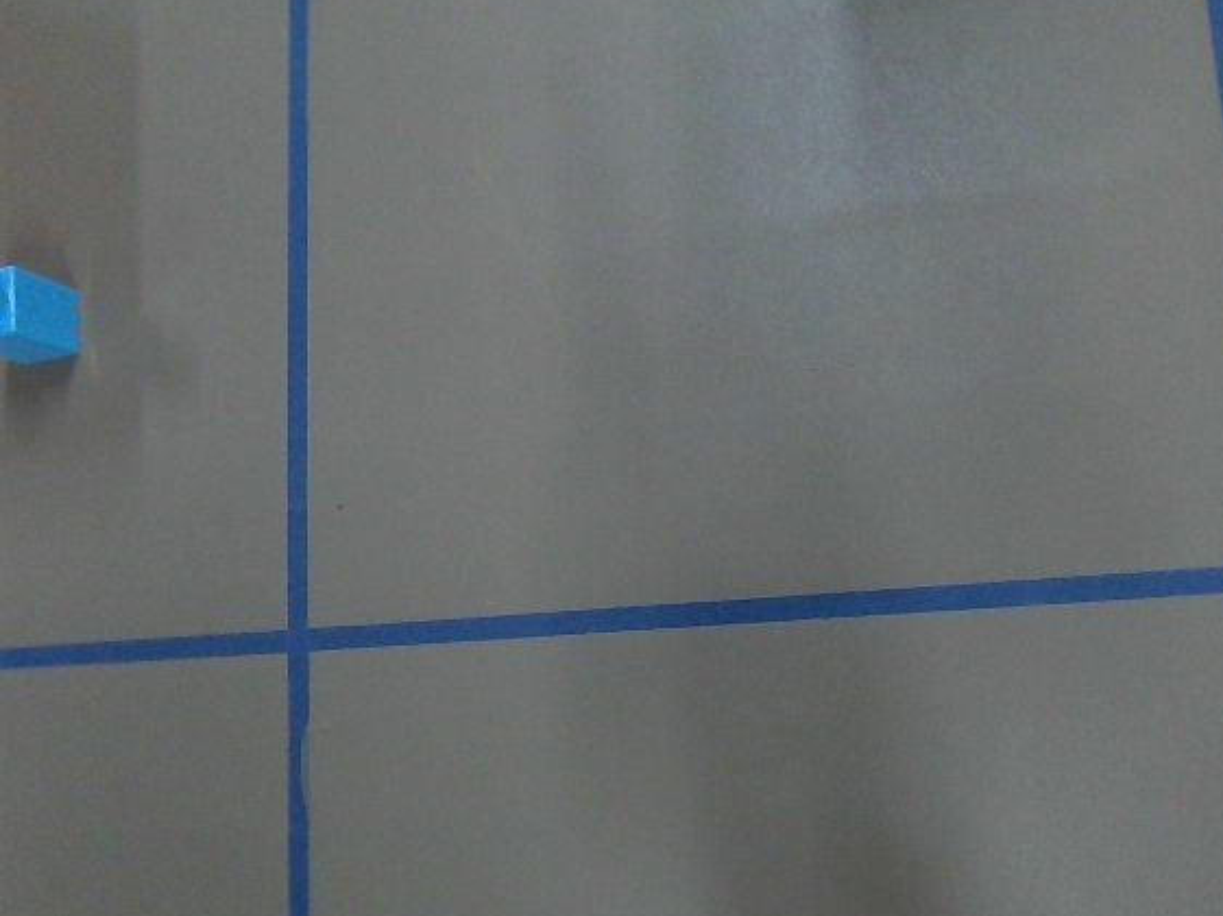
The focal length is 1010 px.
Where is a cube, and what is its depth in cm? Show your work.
Position in the image: (35, 304)
Endpoints: (40, 278), (40, 360)
Apparent span = 360 − 278 = 82 px
True span ≈ 3.8 cm
Depth = focal length × true span / apparent span = 1010 × 3.8 / 82 = 46.8 cm
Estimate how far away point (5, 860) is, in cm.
45.3
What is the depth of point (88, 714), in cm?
45.3
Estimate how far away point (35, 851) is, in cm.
45.1
